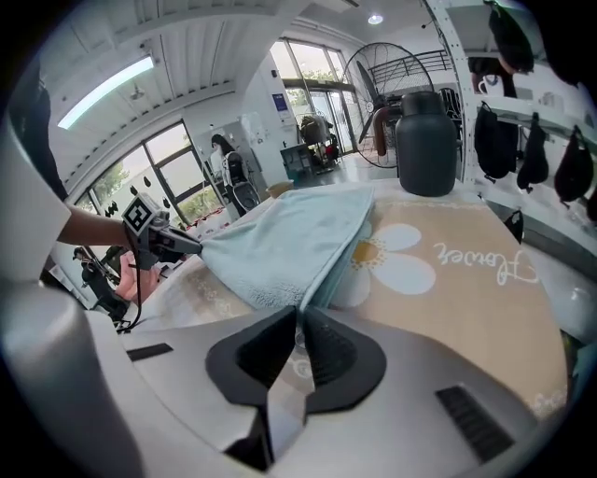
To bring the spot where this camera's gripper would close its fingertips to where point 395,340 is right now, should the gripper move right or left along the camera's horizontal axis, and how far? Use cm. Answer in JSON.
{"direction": "right", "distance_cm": 5.4}

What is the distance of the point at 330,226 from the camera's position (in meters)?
0.209

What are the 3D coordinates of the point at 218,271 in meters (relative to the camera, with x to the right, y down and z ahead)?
(-0.138, 0.057, 0.212)

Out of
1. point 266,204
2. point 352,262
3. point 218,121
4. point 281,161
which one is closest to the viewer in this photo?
point 352,262

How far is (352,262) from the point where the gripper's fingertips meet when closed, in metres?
0.102

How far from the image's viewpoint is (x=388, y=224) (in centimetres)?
21.7

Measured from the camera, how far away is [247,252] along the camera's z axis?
22.7 cm

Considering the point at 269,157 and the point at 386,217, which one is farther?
the point at 269,157

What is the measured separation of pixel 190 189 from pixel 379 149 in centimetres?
351.7

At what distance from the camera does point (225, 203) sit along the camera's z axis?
2.462 metres

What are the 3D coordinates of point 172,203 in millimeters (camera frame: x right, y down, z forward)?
(-2772, -734, 2341)

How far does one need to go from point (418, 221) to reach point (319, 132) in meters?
3.828

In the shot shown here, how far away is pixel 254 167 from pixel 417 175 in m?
2.838

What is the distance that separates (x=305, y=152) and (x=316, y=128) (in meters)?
0.674

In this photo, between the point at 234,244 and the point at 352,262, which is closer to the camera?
the point at 352,262

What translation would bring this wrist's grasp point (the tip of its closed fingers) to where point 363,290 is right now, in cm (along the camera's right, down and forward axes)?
(7.5, 0.6, 3.5)

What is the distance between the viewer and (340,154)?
4.066 meters

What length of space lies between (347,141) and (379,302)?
5.730 meters

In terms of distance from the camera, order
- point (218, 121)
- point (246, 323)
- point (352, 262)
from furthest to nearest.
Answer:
point (218, 121)
point (352, 262)
point (246, 323)

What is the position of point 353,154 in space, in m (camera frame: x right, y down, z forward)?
(1.795, -2.874, 4.310)

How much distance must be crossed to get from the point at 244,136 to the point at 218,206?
1.636 meters

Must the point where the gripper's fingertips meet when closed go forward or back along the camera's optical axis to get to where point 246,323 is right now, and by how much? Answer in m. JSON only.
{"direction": "back", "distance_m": 0.033}

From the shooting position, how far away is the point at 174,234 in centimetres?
25.6

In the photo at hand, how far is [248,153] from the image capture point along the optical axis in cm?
237.4

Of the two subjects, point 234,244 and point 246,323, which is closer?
point 246,323

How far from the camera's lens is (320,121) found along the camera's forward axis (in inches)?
116.93

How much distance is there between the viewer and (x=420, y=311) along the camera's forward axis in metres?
0.099
